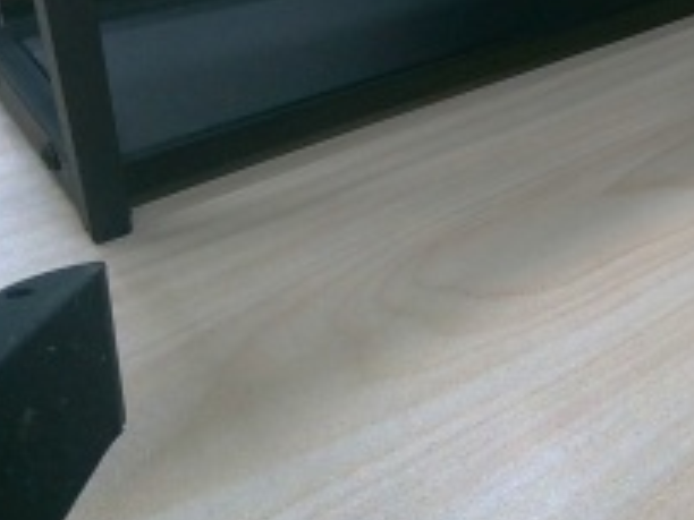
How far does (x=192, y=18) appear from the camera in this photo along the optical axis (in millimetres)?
265

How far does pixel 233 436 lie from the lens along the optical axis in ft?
0.48

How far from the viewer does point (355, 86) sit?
0.22 metres

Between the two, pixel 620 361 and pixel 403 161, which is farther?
pixel 403 161

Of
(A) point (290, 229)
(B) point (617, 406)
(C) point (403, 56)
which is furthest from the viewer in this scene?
(C) point (403, 56)

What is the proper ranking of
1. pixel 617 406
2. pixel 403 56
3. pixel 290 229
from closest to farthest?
pixel 617 406 → pixel 290 229 → pixel 403 56

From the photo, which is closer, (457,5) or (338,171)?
(338,171)

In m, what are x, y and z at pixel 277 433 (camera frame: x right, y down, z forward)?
(-0.013, 0.034, 0.147)

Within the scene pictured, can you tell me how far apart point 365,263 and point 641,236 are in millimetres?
76

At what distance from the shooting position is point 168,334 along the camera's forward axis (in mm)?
167

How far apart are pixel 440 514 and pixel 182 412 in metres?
0.06

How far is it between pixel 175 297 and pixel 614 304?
0.343 ft

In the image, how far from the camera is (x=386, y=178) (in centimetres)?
21.2

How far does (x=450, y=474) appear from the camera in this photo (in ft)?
0.46

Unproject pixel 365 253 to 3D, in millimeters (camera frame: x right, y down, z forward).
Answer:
(5, -2, 188)

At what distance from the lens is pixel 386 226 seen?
196 mm

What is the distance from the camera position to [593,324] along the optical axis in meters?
0.17

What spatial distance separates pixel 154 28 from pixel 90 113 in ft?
0.34

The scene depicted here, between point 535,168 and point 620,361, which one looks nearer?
point 620,361

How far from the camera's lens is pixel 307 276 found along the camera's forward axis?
0.18m

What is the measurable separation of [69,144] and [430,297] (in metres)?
0.09

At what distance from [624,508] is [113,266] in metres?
0.12

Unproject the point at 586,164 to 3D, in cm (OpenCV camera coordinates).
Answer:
(7.4, -2.9, 22.1)
